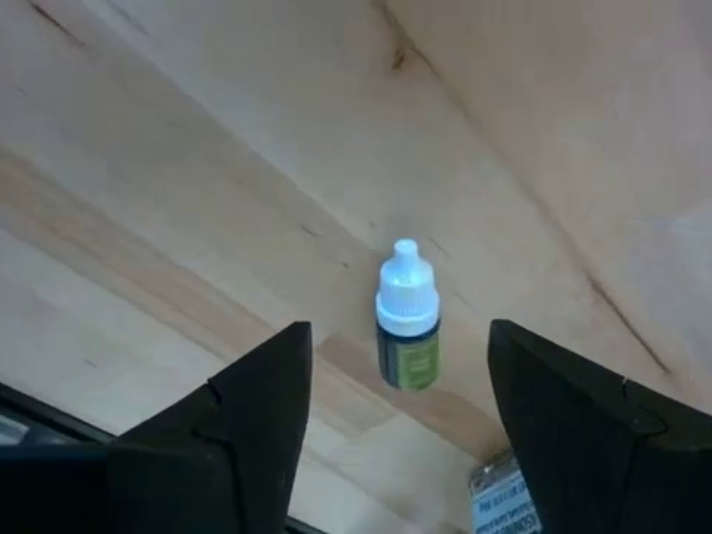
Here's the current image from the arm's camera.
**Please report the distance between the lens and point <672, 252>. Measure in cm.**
13.5 centimeters

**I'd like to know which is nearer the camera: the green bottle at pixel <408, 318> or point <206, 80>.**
point <206, 80>

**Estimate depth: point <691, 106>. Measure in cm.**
11.0 centimeters

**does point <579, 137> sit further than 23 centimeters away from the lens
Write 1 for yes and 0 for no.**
0

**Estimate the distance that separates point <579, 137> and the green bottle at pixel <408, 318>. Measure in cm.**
6.2 centimeters

